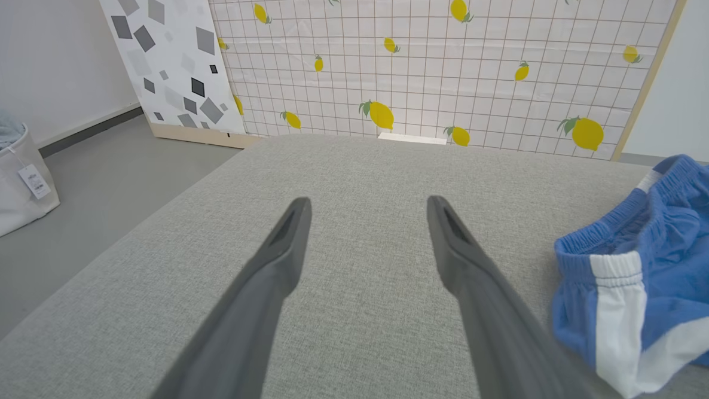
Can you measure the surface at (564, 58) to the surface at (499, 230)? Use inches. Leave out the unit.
27.8

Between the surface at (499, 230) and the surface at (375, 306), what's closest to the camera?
surface at (375, 306)

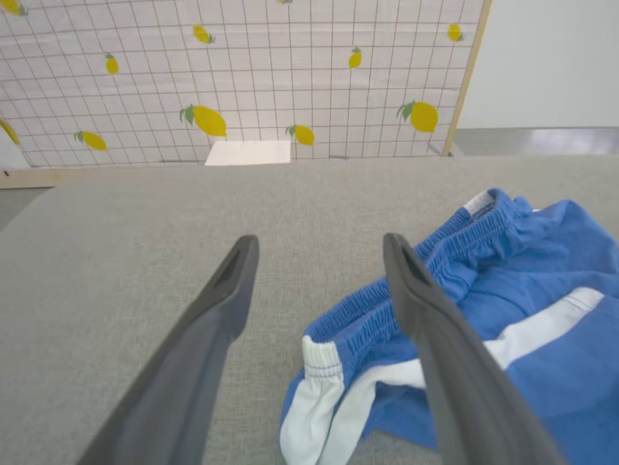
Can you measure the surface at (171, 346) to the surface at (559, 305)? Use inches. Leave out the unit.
9.3

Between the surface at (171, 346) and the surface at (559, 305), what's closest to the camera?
surface at (171, 346)

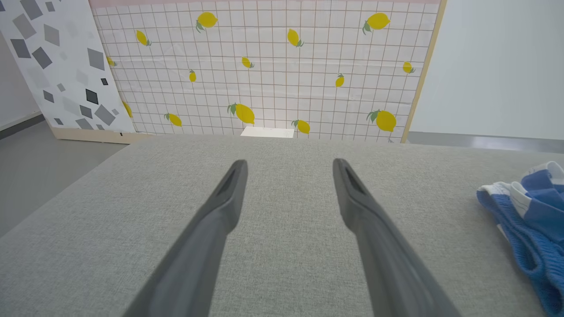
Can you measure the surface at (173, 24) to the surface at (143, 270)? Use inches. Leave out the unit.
34.6

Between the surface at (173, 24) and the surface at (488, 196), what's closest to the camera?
surface at (488, 196)

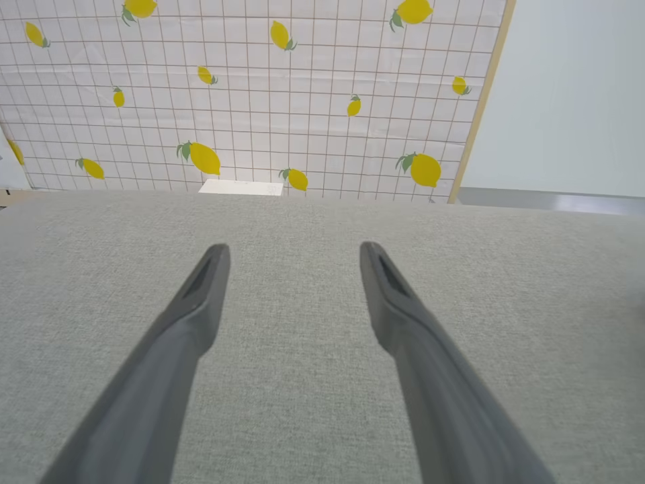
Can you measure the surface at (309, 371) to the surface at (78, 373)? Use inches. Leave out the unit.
5.4

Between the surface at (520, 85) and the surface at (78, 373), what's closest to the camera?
surface at (78, 373)

